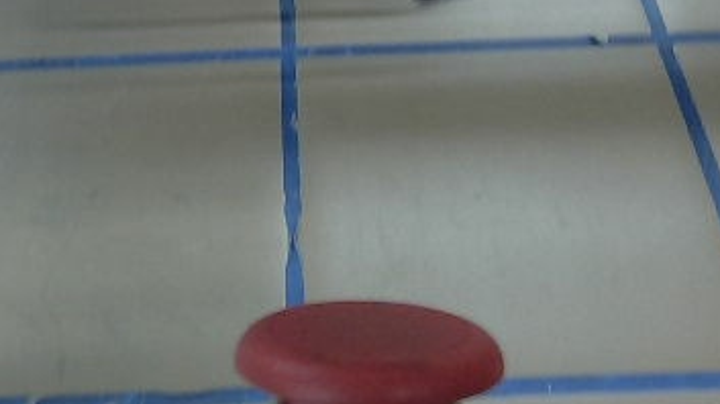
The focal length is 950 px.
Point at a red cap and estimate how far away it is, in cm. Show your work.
Pixel: (362, 370)
Endpoints: (241, 372), (502, 372)
Apparent span = 502 - 241 = 261 px
Actual span ~ 3.7 cm
Distance = focal length * actual span / apparent span = 950 * 3.7 / 261 = 13.5 cm
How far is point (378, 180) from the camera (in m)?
0.546
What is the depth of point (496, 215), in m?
0.528
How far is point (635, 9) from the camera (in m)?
0.624
